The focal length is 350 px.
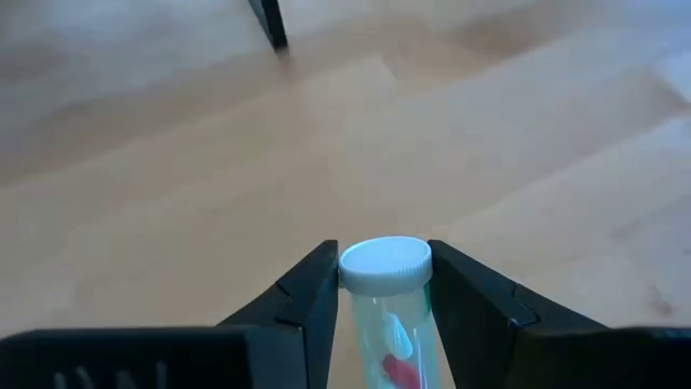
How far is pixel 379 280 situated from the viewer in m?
0.092

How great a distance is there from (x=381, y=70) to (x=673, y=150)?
0.199m

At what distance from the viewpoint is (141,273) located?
197 mm

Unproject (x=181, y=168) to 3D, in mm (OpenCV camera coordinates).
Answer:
(-108, -19, 226)

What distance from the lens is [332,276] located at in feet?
0.289

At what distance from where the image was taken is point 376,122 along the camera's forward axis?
237 mm

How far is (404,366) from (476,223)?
0.406ft

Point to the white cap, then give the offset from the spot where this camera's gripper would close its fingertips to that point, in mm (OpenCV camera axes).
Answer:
(385, 265), offset (0, -1, -14)

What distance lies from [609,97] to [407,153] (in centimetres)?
15.2

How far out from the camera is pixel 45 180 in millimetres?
224

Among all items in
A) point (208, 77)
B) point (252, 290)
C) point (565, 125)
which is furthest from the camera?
point (208, 77)

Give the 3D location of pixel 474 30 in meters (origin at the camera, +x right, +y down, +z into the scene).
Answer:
(0.099, -0.132, 0.273)

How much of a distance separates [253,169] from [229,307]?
0.280 ft

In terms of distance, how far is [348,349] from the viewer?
17.8 centimetres

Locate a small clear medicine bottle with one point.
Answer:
(388, 314)

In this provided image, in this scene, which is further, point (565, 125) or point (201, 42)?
point (201, 42)

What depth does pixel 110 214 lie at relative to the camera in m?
0.213

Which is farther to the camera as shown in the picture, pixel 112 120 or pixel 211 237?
pixel 112 120

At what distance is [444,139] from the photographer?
0.231m
